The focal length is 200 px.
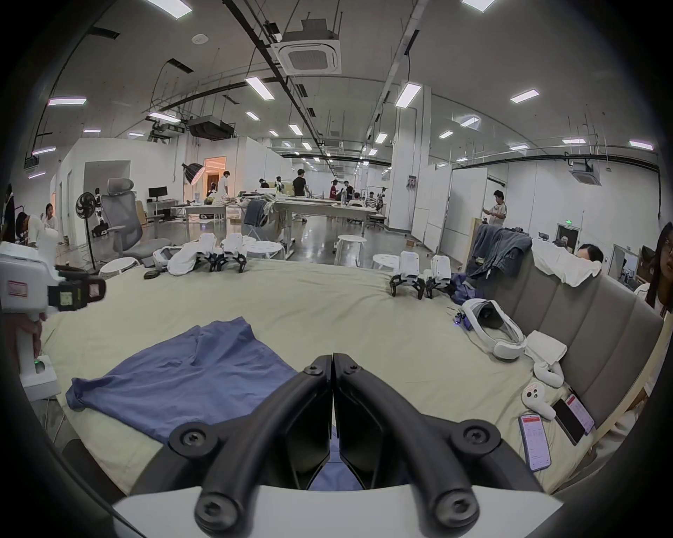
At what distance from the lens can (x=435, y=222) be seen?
366.6 cm

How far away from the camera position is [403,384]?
0.389 meters

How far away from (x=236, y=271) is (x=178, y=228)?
5480 millimetres

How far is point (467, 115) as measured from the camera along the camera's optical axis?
4.646 m

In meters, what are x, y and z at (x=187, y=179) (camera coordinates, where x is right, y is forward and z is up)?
(-5.089, 5.093, 3.073)

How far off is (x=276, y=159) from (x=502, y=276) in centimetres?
801.0

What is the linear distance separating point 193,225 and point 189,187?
1.843 metres

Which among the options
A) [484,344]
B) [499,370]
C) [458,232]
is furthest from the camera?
[458,232]

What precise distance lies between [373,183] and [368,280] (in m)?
6.789

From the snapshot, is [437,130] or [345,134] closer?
[437,130]

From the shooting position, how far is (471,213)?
2780 mm

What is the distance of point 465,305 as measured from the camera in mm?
627

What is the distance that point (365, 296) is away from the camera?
789 mm

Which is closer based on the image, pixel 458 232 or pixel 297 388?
pixel 297 388

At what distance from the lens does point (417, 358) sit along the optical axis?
468 millimetres

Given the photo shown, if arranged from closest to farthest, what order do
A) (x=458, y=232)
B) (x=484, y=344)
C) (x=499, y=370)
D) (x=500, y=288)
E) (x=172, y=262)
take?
(x=499, y=370)
(x=484, y=344)
(x=500, y=288)
(x=172, y=262)
(x=458, y=232)

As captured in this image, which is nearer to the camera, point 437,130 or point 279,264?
point 279,264

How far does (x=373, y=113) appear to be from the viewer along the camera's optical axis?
5492 mm

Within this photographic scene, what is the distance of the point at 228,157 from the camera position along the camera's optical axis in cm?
572.6

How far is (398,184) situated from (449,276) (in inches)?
218.36

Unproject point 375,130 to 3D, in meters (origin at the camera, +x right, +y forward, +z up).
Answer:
(1.452, 6.151, 5.186)

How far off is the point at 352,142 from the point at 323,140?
3.835 feet

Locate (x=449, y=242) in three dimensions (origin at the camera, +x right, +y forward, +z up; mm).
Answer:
(2181, 3457, 524)
